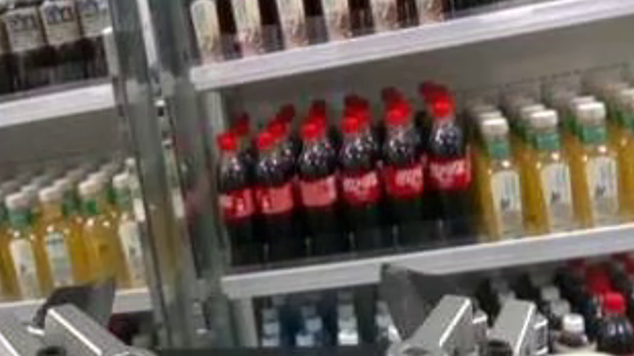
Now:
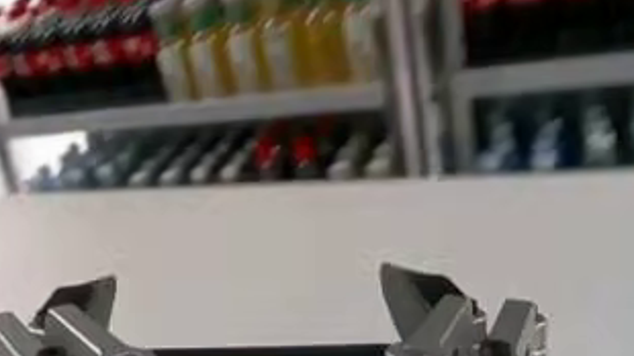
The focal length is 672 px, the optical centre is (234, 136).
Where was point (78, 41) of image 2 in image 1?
out of view
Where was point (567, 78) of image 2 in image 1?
[314, 281]
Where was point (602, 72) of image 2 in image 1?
[342, 275]
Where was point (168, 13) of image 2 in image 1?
out of view
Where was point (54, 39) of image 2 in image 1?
out of view
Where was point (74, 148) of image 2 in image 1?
out of view
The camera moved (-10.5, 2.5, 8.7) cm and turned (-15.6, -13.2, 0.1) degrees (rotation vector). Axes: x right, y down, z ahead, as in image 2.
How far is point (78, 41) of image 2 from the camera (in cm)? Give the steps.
Match in image 1: out of view, so can't triangulate
Depth ≈ 133.3 cm
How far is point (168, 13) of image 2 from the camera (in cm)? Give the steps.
Match in image 1: out of view, so can't triangulate
Depth ≈ 124.3 cm
